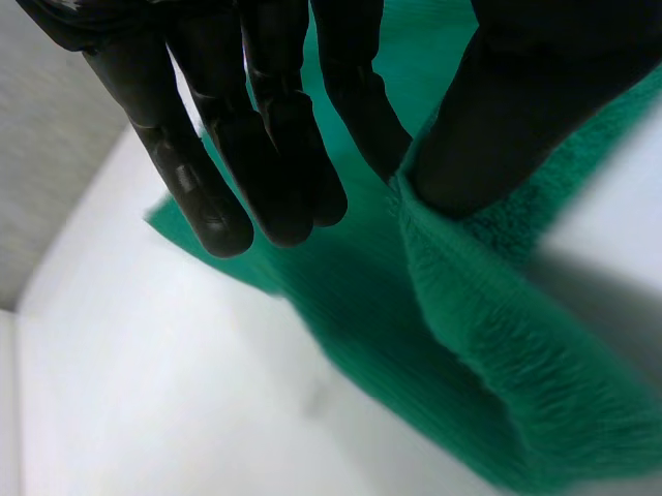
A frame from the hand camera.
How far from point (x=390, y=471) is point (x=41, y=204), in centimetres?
About 62.5 cm.
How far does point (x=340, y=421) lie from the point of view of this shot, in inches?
I'd estimate 7.6 in.
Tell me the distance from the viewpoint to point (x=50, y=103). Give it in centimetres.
It's roughly 54.3 cm from the lens.
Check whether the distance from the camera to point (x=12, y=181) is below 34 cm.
No.
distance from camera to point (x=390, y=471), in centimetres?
I'd say 17.2 cm.
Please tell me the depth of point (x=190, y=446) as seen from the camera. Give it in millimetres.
About 248 mm.
